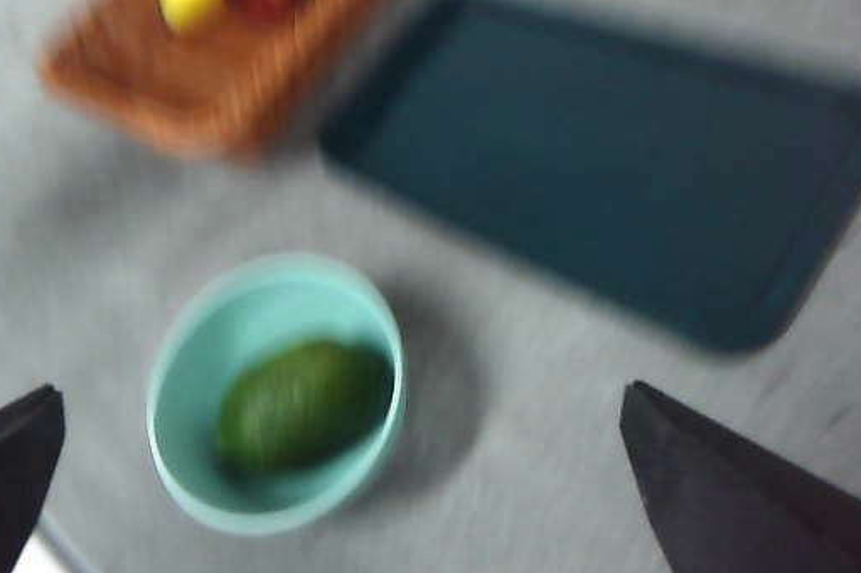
Projected onto the approach axis, the distance from the fingertips to the dark green tray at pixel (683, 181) comes to 25.5 cm.
To reach the dull green avocado, the hand has to go left.
Measured left/right from the fingertips, the dark green tray sits 16.8 cm to the right.
